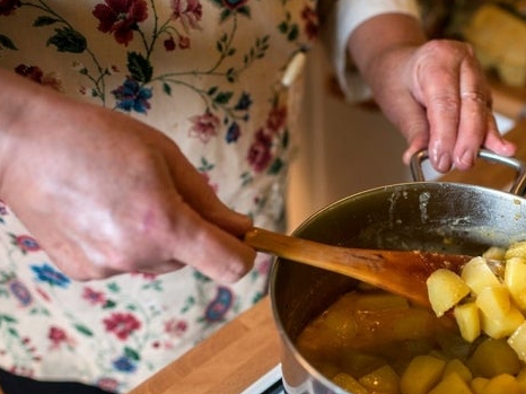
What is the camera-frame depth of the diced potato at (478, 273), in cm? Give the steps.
Edges: (460, 276), (499, 276)
True span across the view ≈ 3.1 cm
Span in pixels = 499 - 460 = 39 px
Focal length ≈ 730 px
Distance = focal length × true span / span in pixels = 730 × 3.1 / 39 = 58.0 cm
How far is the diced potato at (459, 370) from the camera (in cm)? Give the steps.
Edges: (445, 368), (473, 377)
True span across the view ≈ 2.3 cm
Span in pixels = √((473 - 445)² + (377 - 368)²) = 29 px
Distance = focal length × true span / span in pixels = 730 × 2.3 / 29 = 57.9 cm
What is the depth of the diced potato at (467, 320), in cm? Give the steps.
Edges: (460, 304), (474, 341)
True span across the view ≈ 3.1 cm
Span in pixels = √((474 - 460)² + (341 - 304)²) = 40 px
Distance = focal length × true span / span in pixels = 730 × 3.1 / 40 = 56.6 cm
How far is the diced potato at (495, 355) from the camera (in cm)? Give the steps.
Edges: (467, 363), (522, 363)
True span across the view ≈ 4.3 cm
Span in pixels = 522 - 467 = 55 px
Distance = focal length × true span / span in pixels = 730 × 4.3 / 55 = 57.1 cm
